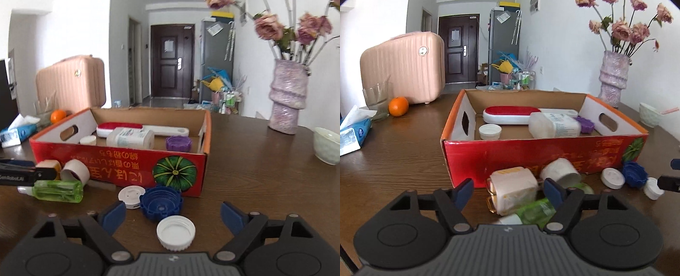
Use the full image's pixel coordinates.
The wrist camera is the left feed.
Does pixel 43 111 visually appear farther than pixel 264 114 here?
No

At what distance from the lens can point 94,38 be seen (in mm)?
2449

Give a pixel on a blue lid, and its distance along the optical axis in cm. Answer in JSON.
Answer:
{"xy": [160, 201], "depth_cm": 20.4}

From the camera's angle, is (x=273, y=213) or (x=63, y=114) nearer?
(x=273, y=213)

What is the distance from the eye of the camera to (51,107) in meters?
0.596

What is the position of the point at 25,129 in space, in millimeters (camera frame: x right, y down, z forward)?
(-484, -47, 454)

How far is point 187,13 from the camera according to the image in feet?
12.682

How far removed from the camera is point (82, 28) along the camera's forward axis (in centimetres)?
238.2

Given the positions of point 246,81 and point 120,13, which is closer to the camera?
point 246,81

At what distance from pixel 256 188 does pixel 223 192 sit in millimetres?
59

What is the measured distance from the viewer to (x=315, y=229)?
0.526 ft

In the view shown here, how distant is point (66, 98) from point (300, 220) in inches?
29.11

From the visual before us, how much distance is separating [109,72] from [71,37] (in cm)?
109.6

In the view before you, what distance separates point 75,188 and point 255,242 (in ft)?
0.758

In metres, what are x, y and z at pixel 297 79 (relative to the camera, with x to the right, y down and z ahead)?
(0.376, -0.192, 0.416)

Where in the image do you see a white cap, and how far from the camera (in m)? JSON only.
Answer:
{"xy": [176, 232], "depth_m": 0.166}

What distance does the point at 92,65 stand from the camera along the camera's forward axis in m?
0.583

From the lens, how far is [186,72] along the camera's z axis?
4.549m

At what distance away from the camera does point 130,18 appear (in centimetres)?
306.7
